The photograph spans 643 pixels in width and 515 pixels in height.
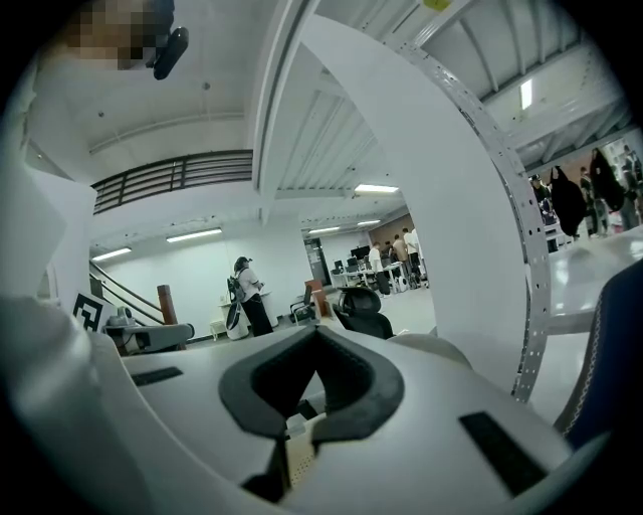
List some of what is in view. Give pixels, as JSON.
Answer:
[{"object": "basket", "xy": [297, 458]}]

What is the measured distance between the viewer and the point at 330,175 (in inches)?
105.48

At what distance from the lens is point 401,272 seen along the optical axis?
159.86 inches

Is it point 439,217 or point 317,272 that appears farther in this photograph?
point 317,272

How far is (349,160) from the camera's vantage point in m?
2.316

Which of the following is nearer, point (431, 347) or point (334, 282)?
point (431, 347)

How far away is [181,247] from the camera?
2.832m

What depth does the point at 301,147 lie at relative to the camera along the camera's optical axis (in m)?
1.799

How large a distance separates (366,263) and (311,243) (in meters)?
1.991

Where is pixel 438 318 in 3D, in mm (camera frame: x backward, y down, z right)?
(-305, 156, 295)

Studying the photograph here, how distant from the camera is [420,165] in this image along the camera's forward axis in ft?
0.902

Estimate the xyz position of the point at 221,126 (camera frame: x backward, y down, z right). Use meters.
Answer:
(-3.220, -3.814, -2.889)

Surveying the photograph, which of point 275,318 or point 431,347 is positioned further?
point 275,318

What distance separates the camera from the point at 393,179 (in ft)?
10.784

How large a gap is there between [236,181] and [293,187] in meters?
1.089

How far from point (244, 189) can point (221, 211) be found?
2.076ft

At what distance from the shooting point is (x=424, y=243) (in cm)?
31.6

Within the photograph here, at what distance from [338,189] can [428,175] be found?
3.309 metres
